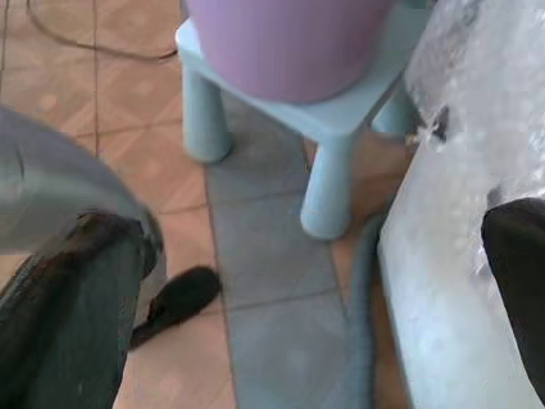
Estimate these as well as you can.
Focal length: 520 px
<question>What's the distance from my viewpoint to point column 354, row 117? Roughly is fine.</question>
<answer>0.63 m</answer>
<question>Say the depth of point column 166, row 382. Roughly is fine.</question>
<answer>0.79 m</answer>
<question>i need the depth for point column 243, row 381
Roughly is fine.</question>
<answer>0.79 m</answer>
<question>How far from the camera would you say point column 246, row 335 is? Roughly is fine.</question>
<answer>0.82 m</answer>
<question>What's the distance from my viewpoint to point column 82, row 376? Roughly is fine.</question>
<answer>0.07 m</answer>
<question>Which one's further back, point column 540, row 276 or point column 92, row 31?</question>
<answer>point column 92, row 31</answer>
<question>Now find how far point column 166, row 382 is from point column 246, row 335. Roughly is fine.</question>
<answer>0.14 m</answer>
